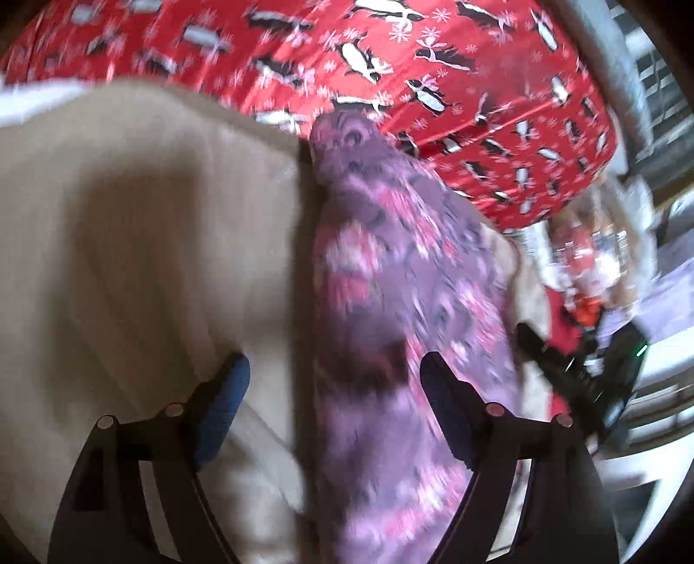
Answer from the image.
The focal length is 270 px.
Depth estimate for point (159, 202), please. Measure in cm.
=> 10.8
Find a red cloth and give the pixel.
=> (455, 87)
